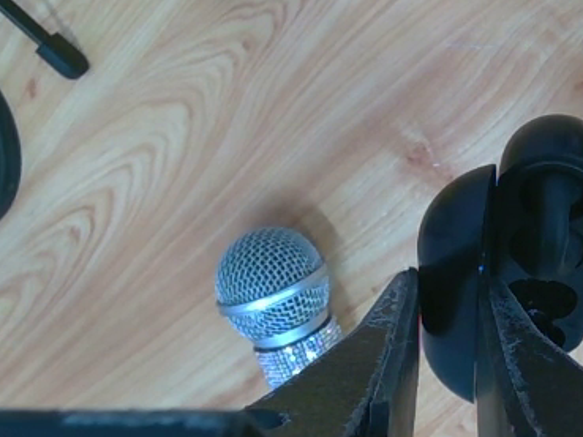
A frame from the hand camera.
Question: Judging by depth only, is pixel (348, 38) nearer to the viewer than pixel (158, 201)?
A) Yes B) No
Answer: A)

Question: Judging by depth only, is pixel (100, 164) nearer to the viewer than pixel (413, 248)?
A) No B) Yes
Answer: A)

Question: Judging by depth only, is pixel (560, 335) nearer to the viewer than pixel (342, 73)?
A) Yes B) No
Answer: A)

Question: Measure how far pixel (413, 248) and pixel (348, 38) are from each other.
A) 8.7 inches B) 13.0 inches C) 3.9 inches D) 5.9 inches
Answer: C)

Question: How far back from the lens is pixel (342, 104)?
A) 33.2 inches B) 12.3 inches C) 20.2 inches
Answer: B)

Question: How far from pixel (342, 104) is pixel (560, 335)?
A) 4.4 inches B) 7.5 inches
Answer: B)

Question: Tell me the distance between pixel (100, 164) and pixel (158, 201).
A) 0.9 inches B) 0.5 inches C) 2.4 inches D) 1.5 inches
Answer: D)

